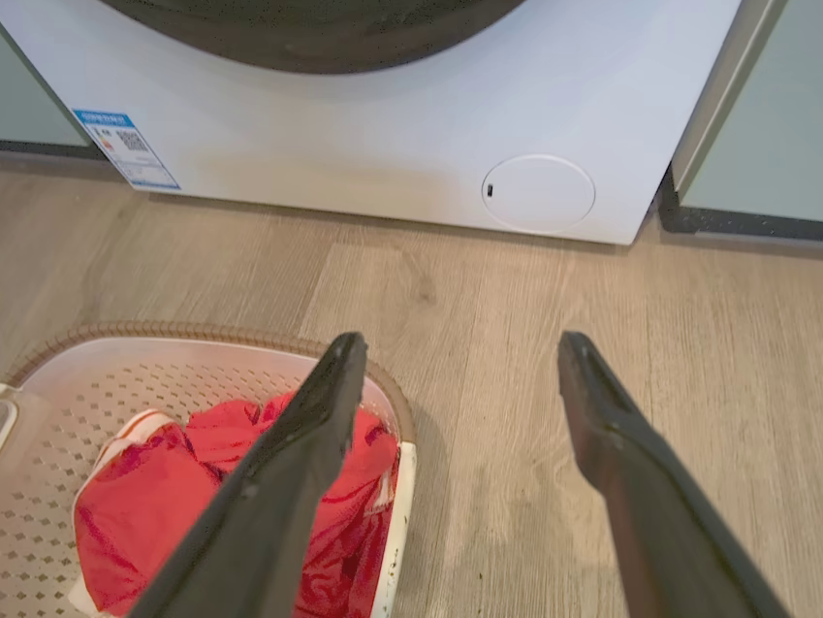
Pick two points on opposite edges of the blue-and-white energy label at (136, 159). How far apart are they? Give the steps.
Real size ≈ 11.3 cm
Edge pixels: (97, 111), (161, 191)
Apparent size = √((161 - 97)² + (191 - 111)²) = 102 px
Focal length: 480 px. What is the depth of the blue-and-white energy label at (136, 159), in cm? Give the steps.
Distance = focal length · real size / apparent size = 480 · 11.3 / 102 = 53.2 cm
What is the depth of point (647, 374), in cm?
47.0
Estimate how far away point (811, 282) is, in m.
0.527
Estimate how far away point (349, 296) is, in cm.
52.2
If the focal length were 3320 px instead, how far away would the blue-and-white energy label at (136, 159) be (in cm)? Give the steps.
Distance = focal length · real size / apparent size = 3320 · 11.3 / 102 = 367.8 cm
